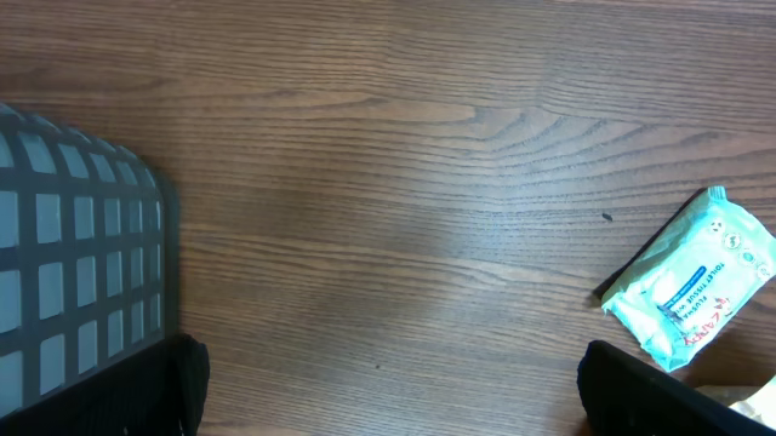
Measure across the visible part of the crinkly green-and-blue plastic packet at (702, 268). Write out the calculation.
Physical span ≈ 12.0 cm
Opposite edges: (636, 338), (752, 217)
Span in pixels = sqrt((752 - 636)^2 + (338 - 217)^2) = 168 px
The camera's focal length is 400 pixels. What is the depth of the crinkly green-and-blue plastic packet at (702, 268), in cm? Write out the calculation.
Distance from the camera = focal length * physical span / span in pixels = 400 * 12.0 / 168 = 28.6 cm
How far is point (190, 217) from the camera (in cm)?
33.4
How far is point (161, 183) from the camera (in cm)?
33.5
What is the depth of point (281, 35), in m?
0.324
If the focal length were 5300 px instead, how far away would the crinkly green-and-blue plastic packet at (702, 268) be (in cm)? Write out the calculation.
Distance from the camera = focal length * physical span / span in pixels = 5300 * 12.0 / 168 = 378.6 cm
